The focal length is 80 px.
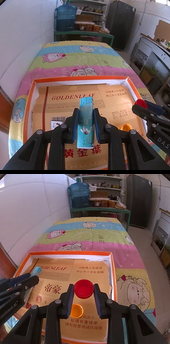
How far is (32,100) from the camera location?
17.3 centimetres

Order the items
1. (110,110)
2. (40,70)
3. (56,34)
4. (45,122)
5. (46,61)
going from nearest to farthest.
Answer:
(45,122)
(110,110)
(40,70)
(46,61)
(56,34)

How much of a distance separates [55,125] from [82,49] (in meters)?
0.41

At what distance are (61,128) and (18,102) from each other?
197mm

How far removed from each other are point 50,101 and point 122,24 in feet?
7.55

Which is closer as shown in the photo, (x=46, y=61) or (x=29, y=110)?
(x=29, y=110)

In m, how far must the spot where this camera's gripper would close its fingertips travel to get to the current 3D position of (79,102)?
0.07

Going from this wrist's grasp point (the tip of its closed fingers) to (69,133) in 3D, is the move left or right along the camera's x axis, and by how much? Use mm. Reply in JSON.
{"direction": "left", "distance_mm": 19}

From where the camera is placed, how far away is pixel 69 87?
22.9 cm

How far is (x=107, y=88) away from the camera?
0.24m

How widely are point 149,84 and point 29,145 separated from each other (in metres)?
1.50

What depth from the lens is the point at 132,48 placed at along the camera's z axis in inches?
71.25

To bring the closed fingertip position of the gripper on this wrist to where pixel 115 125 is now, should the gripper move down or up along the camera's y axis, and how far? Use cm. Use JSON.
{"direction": "down", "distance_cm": 5.2}

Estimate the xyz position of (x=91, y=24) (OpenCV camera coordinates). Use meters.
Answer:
(0.085, -0.831, 0.863)

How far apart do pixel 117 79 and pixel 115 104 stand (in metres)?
0.09

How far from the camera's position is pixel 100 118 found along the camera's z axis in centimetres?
9.3

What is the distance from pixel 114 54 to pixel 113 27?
5.721 ft

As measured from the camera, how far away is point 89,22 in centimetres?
85.7

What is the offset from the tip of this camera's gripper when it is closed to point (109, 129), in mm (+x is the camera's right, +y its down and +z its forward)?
(23, 4, -57)

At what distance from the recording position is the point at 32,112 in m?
0.16

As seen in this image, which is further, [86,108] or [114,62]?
[114,62]

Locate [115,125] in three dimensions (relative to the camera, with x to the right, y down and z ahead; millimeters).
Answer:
(73, 95, 161)

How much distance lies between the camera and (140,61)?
1.25m

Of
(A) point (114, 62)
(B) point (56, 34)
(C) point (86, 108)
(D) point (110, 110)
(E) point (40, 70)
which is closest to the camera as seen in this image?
(C) point (86, 108)

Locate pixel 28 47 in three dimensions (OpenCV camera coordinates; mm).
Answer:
(-266, -180, 279)

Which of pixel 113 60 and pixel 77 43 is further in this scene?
pixel 77 43

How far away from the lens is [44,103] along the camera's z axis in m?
0.18
